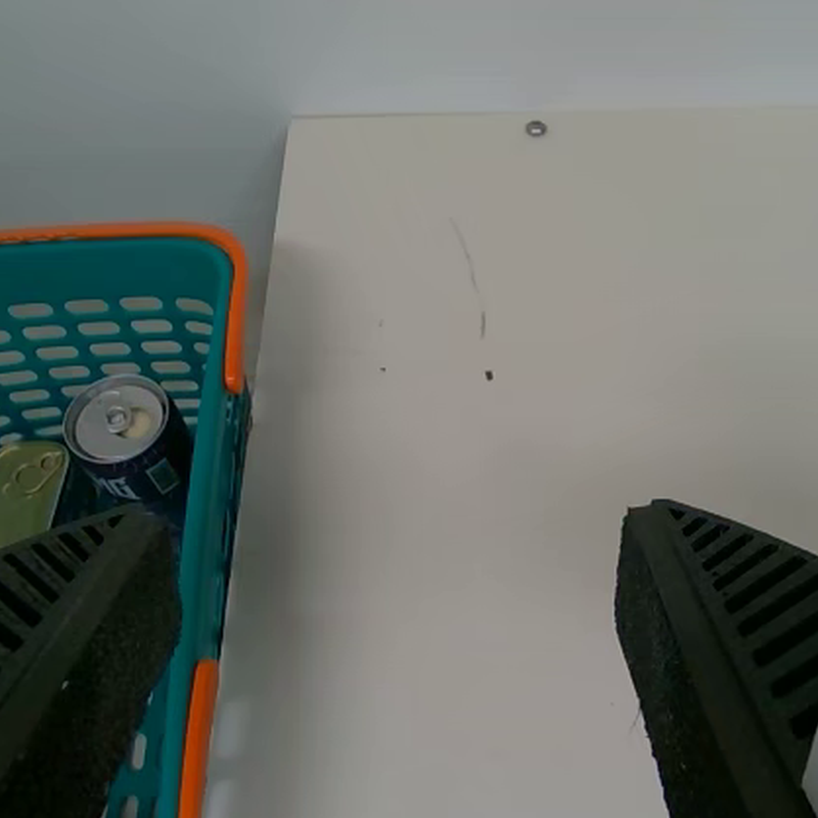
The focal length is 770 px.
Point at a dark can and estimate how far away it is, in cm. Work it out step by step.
Location: (128, 437)
Opposite edges: (96, 382), (163, 499)
Size in pixels = √((163 - 96)² + (499 - 382)²) = 135 px
True size ≈ 7.1 cm
Depth = focal length · true size / size in pixels = 770 · 7.1 / 135 = 40.5 cm
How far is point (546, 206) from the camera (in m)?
0.482
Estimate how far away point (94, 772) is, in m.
0.091
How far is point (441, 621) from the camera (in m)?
0.352
